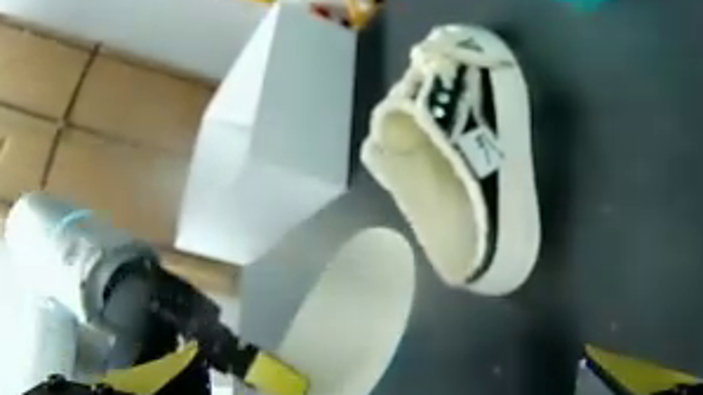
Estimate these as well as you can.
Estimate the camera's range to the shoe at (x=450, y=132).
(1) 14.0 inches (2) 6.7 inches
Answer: 1
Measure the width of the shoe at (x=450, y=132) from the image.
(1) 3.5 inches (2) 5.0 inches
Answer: 2
